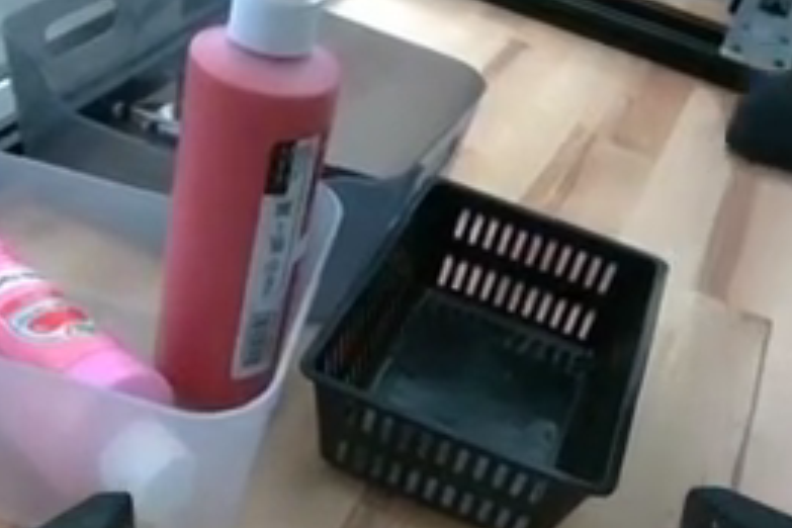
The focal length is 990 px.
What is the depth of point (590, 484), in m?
0.32
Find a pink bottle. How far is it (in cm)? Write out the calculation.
Location: (262, 74)
Edges: (176, 171), (311, 195)
Span in pixels = sqrt((311 - 176)^2 + (195 - 171)^2) = 137 px
Physical span ≈ 4.5 cm
Depth = focal length * physical span / span in pixels = 990 * 4.5 / 137 = 32.5 cm
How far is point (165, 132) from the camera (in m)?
0.51
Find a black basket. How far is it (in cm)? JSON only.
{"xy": [477, 359], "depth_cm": 43.8}
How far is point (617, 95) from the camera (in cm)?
68.1
